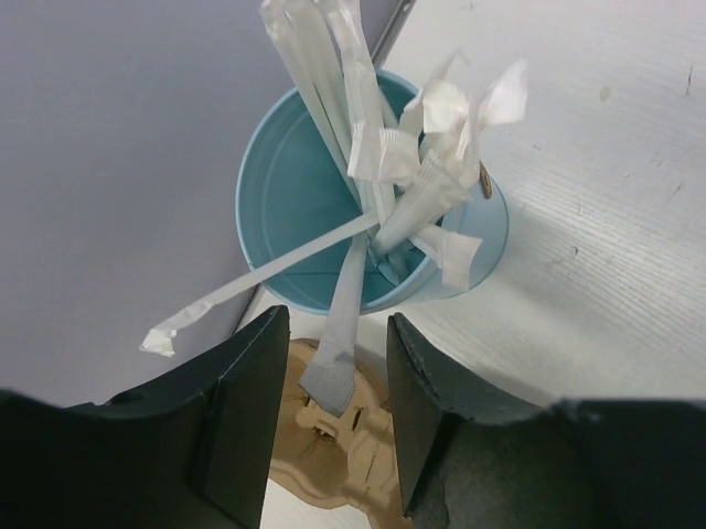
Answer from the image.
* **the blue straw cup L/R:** left
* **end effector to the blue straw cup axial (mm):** 103
